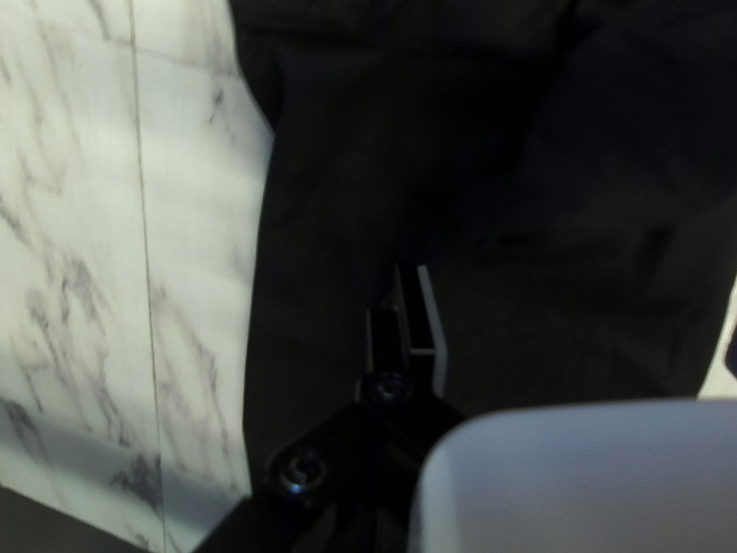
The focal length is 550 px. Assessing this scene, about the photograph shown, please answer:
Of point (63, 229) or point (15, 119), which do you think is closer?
point (15, 119)

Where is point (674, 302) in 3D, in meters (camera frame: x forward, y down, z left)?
(0.226, 0.011, -0.121)

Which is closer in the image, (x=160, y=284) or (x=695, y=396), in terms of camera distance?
(x=695, y=396)

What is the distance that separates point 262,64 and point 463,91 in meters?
0.075

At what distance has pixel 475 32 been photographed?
179 millimetres

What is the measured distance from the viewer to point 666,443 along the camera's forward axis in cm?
7.7

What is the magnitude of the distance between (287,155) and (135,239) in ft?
0.414

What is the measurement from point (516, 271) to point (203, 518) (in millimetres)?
354

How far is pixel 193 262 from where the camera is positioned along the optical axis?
11.90 inches

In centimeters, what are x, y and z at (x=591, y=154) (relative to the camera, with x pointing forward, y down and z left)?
(19.1, -4.1, -7.4)

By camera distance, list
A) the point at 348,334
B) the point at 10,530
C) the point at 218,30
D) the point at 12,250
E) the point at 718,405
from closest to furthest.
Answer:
the point at 718,405, the point at 218,30, the point at 348,334, the point at 12,250, the point at 10,530

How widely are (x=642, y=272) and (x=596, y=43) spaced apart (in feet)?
0.301

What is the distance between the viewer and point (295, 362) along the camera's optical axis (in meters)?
0.307

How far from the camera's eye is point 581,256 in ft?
0.745

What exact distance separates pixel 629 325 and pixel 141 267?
252 mm

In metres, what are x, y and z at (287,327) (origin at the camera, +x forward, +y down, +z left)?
(0.294, 0.027, 0.043)

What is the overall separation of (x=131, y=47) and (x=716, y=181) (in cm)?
23.4

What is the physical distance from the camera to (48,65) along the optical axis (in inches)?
10.28

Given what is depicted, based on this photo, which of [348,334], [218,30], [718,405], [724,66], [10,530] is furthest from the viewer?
[10,530]

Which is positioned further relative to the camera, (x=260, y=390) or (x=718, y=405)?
(x=260, y=390)

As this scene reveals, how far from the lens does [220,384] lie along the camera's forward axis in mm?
353

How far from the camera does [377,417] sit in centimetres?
10.2

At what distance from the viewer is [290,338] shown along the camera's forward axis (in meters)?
0.298
